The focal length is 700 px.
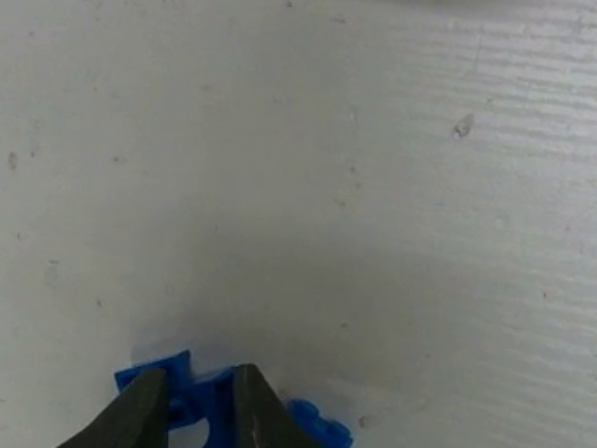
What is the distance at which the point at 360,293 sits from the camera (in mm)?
150

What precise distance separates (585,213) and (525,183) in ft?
0.041

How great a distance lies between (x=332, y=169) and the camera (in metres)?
0.151

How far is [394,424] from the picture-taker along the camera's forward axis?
0.148m

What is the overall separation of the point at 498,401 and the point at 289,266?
5.1 centimetres

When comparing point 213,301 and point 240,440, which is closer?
point 240,440

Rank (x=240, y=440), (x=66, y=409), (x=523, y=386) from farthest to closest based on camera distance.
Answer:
(x=66, y=409) → (x=523, y=386) → (x=240, y=440)

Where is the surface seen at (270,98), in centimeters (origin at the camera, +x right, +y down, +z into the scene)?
(-0.6, -2.7, 15.4)

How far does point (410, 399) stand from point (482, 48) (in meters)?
0.072

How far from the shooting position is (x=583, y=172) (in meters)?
0.141

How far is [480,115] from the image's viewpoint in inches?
5.69

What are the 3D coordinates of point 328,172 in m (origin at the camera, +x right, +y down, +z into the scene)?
(0.006, -0.011, 0.151)

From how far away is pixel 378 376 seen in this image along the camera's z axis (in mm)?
149

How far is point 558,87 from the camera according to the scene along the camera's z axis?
0.141 metres

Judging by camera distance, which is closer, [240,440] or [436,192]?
[240,440]

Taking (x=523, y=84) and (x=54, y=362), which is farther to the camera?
(x=54, y=362)

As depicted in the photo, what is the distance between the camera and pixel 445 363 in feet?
0.479

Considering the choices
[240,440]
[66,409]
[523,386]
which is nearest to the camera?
[240,440]

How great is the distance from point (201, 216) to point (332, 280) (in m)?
0.033

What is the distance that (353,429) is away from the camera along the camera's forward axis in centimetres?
15.0

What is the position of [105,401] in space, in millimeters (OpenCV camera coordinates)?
(-47, 43, 163)

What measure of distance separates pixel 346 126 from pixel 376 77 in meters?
0.011

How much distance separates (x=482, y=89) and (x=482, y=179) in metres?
0.018
